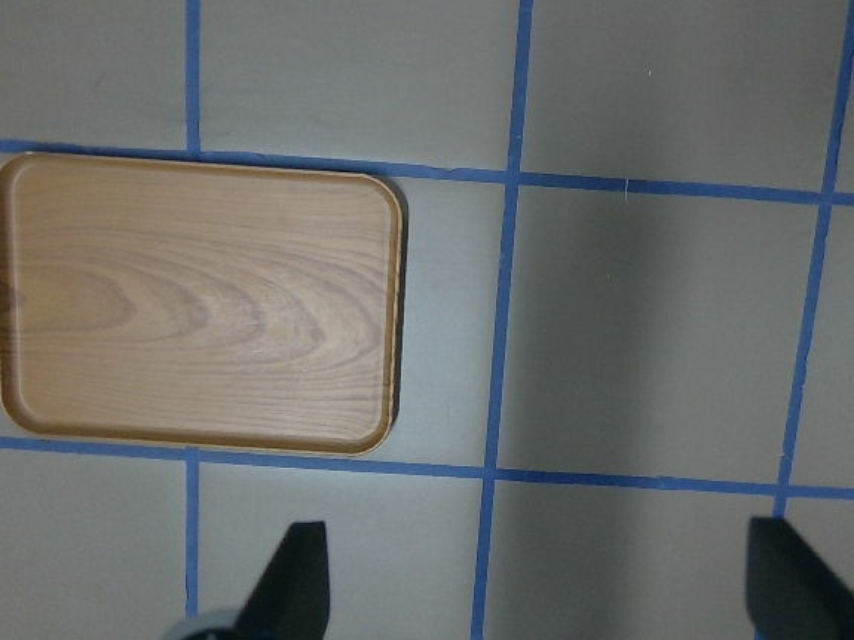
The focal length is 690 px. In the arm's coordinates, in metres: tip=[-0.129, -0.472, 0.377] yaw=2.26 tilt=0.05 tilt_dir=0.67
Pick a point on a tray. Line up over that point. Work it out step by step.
Tray: pixel (201, 303)
Spot straight below the gripper: (495, 289)
Error right in the picture ≈ -0.229 m
Error up in the picture ≈ -0.008 m
Picture right, in the arm's axes = (cos(yaw), sin(yaw)) = (cos(2.26), sin(2.26)) = (-0.636, 0.772)
Picture up, in the arm's axes = (-sin(yaw), cos(yaw)) = (-0.772, -0.636)
Move = error right × picture right + error up × picture up = -0.229 × (-0.636, 0.772) + (-0.008) × (-0.772, -0.636) = (0.152, -0.172) m
Goal = tip + move = (-0.129, -0.472) + (0.152, -0.172) = (0.023, -0.644) m
Length of the move = √(0.152² + (-0.172)²) = 0.230 m
Lined up before moving (within 0.02 m)? 0.230 ≥ 0.02, so no
